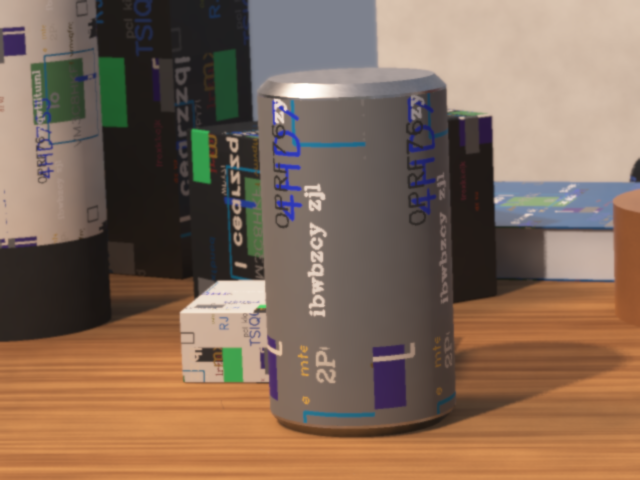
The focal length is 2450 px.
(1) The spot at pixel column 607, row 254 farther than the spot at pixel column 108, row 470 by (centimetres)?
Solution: 30.3
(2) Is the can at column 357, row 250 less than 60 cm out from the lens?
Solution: No
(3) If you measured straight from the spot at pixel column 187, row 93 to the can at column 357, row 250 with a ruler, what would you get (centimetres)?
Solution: 34.5
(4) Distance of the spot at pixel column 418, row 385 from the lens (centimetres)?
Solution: 84.1
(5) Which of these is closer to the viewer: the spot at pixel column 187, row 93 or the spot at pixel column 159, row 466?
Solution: spot at pixel column 159, row 466
